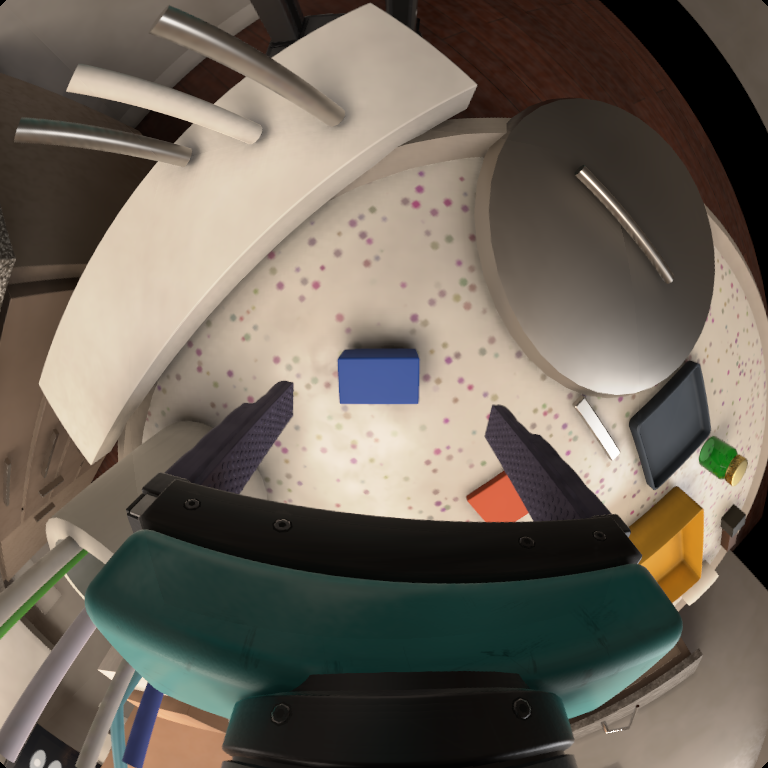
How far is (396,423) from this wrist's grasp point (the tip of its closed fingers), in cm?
15.2

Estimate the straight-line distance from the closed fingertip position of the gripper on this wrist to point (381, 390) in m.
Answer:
0.093

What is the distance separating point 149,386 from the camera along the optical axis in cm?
32.8

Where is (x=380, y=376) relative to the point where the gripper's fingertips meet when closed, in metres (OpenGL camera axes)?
(-0.008, 0.024, -0.088)

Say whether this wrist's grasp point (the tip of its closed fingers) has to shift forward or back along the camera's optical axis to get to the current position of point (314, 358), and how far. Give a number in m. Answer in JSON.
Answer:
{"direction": "forward", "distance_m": 0.130}

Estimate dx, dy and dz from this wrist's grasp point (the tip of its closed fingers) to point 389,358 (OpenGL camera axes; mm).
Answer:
(0, 40, -83)

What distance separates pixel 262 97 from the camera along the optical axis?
0.668 feet

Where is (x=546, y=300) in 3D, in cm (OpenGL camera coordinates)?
(16.1, 8.3, -28.7)

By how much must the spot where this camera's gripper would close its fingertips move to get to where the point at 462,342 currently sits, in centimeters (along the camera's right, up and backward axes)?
(7.6, 6.0, -12.2)

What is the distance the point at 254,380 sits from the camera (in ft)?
1.136

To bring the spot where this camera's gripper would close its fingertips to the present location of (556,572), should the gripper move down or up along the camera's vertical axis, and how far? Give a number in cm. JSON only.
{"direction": "down", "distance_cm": 2.6}

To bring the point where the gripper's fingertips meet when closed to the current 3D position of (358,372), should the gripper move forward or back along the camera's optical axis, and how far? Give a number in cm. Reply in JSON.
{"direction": "forward", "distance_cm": 8.7}

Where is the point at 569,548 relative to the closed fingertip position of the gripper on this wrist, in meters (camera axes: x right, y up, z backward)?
(0.041, -0.024, 0.143)

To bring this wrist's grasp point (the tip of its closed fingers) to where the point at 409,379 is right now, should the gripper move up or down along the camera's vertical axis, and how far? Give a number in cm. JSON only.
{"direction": "up", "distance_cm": 2.1}

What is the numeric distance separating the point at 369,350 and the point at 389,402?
5.8 centimetres

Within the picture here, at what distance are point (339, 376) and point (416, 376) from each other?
0.231 ft

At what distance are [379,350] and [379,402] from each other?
5.5 centimetres

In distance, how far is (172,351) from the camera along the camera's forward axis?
30.7 centimetres

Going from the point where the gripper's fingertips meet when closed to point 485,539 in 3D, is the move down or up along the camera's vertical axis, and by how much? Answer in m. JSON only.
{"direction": "down", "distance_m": 0.020}

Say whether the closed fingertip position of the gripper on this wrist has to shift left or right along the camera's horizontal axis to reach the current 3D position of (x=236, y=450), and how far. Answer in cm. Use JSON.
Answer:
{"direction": "left", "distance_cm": 6.4}
